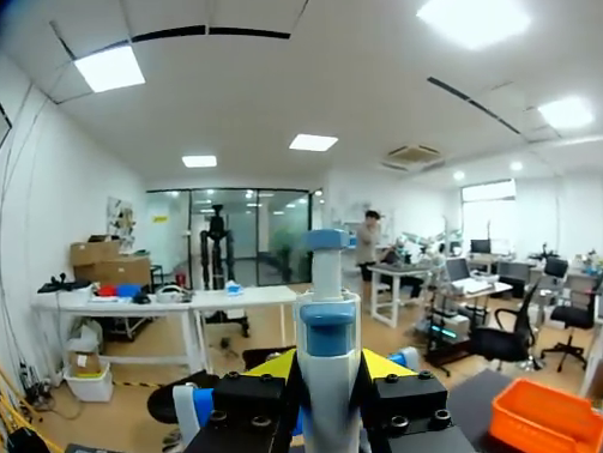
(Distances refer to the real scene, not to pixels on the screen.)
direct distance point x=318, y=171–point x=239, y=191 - 187.5 centimetres
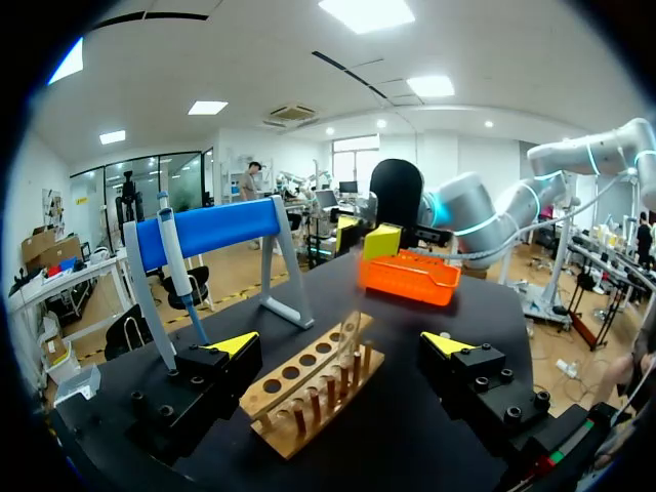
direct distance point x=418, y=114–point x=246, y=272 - 409.2 centimetres
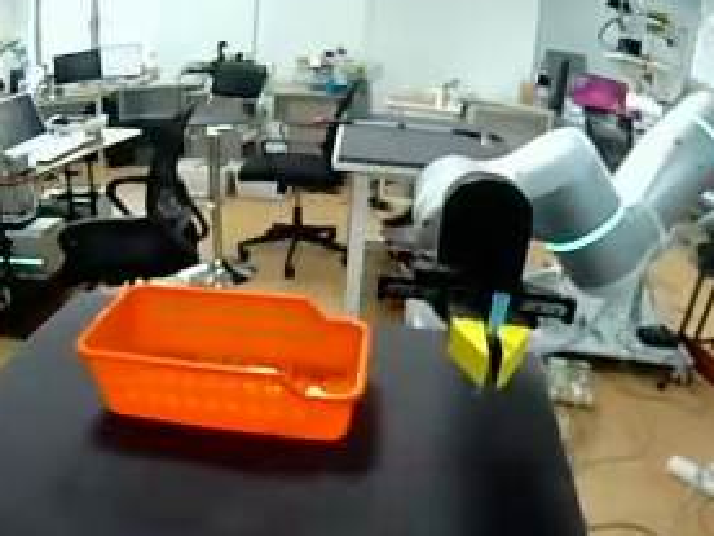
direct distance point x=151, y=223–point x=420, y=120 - 170.0 centimetres
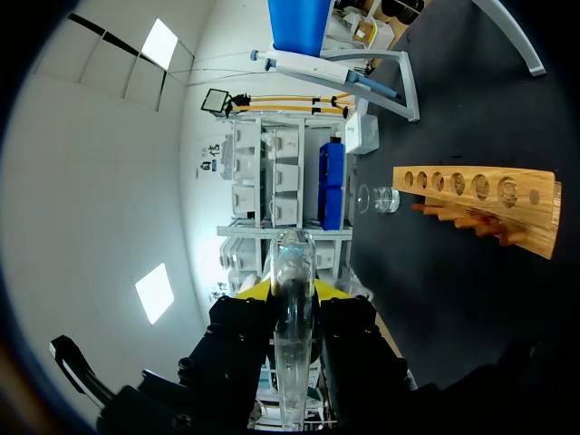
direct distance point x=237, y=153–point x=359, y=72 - 193.6 centimetres
